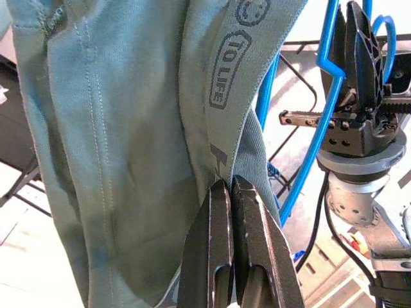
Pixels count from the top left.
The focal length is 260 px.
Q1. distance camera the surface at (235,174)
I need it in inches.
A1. 4 inches

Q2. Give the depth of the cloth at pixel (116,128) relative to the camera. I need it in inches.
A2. 4 inches

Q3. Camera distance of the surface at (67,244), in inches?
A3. 5 inches

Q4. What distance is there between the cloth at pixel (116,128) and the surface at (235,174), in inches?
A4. 2 inches

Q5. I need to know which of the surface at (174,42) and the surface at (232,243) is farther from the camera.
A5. The surface at (174,42)

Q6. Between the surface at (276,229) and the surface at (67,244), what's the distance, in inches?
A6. 4 inches

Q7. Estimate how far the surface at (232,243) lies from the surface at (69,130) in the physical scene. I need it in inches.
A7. 3 inches

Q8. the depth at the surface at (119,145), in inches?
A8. 5 inches

